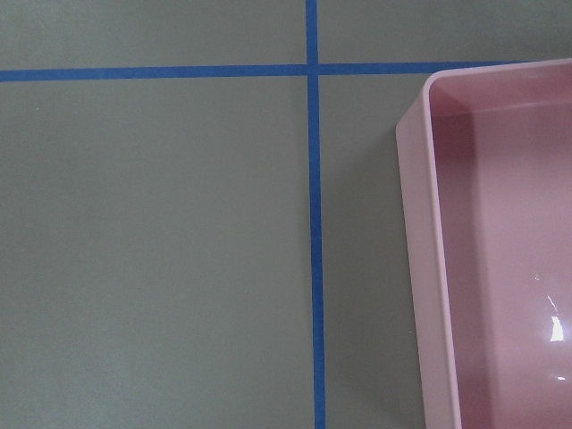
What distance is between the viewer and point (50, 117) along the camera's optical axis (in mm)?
370

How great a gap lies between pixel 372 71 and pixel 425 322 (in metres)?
0.221

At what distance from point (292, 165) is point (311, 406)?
0.219 meters

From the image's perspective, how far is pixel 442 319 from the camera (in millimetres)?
281

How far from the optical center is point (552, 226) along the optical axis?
0.373 m

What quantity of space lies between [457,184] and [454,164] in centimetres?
1.8

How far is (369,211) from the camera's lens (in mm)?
376

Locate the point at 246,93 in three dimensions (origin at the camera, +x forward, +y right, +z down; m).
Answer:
(0.372, -0.036, -0.111)

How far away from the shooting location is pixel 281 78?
372mm

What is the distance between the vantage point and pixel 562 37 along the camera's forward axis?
1.228 feet

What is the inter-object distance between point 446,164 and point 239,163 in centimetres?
18.5

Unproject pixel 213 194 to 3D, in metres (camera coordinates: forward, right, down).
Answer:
(0.373, -0.066, -0.020)

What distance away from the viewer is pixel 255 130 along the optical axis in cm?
37.3

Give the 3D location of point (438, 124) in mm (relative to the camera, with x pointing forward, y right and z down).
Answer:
(370, 135, -82)

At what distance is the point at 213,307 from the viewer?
37.6cm

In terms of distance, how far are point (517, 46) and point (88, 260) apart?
432 millimetres

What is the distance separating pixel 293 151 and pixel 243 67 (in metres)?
0.087

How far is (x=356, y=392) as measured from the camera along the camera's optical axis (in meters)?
0.379
